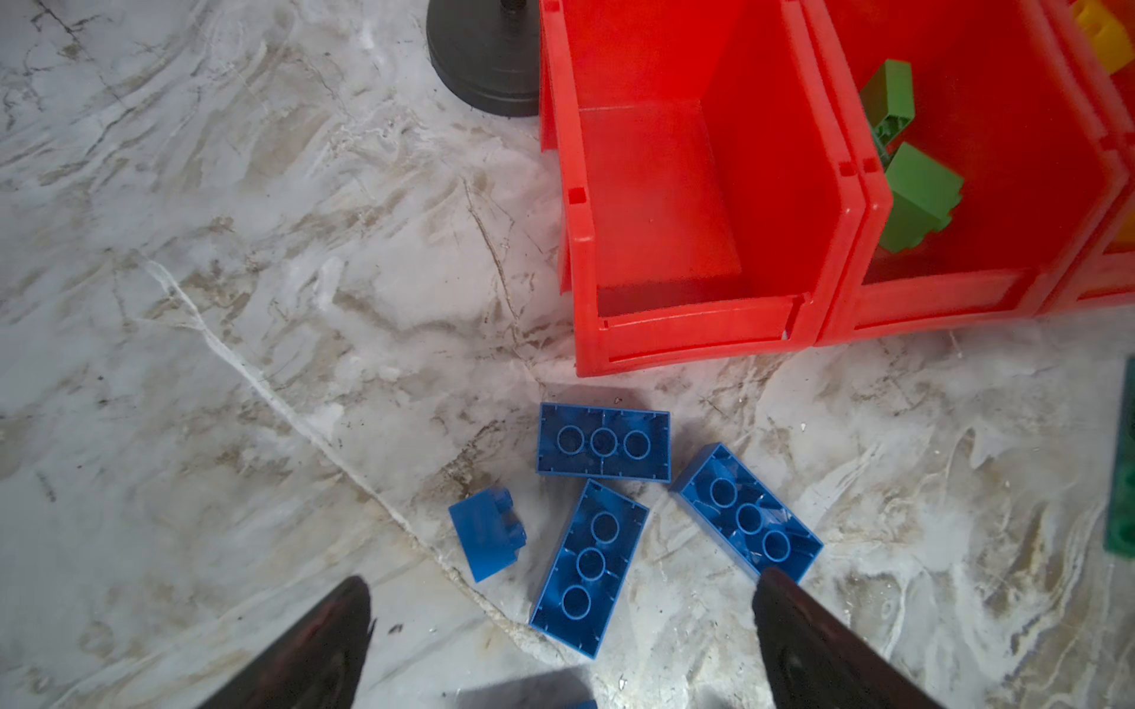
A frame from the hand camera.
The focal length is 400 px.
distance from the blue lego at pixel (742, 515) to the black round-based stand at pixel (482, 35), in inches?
~11.8 in
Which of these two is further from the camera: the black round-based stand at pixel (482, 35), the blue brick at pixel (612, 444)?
the black round-based stand
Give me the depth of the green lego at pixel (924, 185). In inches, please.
~8.5 in
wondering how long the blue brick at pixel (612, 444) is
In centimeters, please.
~6.4 cm
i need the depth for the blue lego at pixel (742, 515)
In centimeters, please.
~19.3 cm
